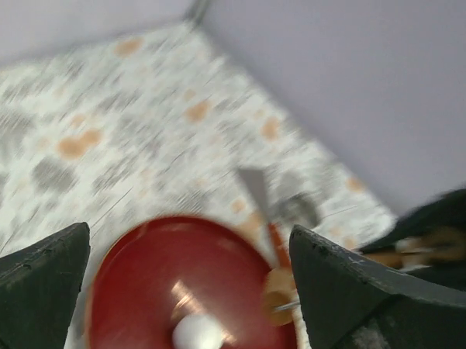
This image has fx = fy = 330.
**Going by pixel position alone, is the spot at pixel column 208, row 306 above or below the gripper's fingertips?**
The spot at pixel column 208, row 306 appears below the gripper's fingertips in the 2D image.

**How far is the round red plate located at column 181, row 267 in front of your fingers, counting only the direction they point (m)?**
Along where the gripper points, the separation between its tips and the round red plate located at column 181, row 267 is 0.137m.

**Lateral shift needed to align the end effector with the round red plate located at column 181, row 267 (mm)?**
I need to move sideways to line up with the round red plate located at column 181, row 267, and the move is 12mm to the left.

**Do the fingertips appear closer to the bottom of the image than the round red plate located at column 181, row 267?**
No.

